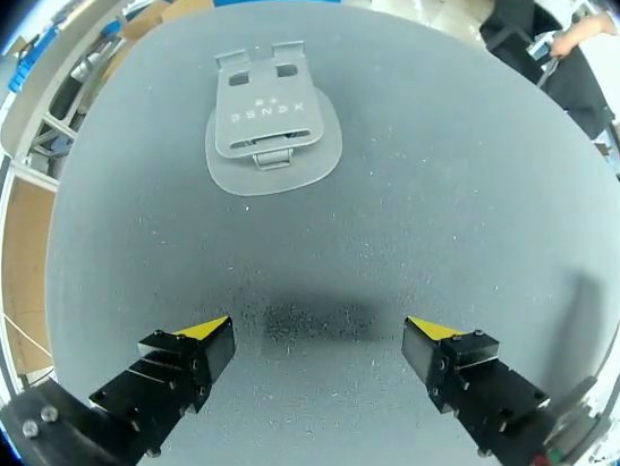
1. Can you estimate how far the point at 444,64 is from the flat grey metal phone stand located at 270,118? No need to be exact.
Approx. 19 centimeters.
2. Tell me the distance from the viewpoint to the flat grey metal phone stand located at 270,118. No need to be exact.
Approx. 12 centimeters.
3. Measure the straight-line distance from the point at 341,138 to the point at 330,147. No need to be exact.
Approx. 1 centimeter.
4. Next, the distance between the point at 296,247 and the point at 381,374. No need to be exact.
Approx. 9 centimeters.
